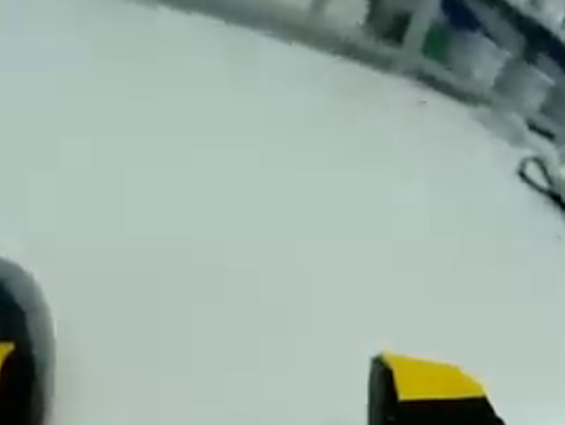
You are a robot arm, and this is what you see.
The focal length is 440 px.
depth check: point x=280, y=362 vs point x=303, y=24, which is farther point x=303, y=24
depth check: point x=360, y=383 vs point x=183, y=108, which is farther point x=183, y=108
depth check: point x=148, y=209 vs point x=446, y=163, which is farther point x=446, y=163
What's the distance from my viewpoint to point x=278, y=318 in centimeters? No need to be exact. 18
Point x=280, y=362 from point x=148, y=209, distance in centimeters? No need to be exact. 10
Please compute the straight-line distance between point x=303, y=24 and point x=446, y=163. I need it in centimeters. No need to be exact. 168
